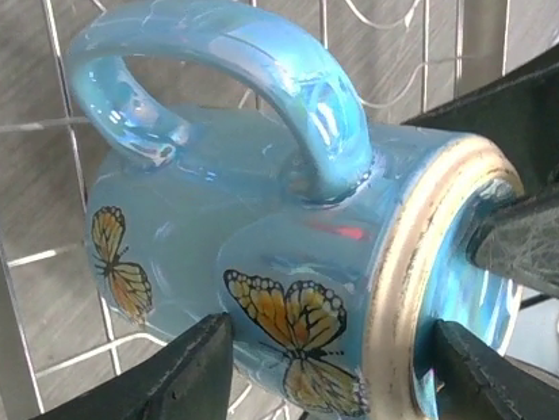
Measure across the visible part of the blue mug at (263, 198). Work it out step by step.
Real span: about 12.9 cm
Edge pixels: (85, 114), (513, 318)
Span in the image = sqrt((513 - 85)^2 + (318 - 114)^2) = 474 px
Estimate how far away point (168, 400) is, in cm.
9.2
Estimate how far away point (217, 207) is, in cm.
14.6
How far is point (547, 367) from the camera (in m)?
0.82
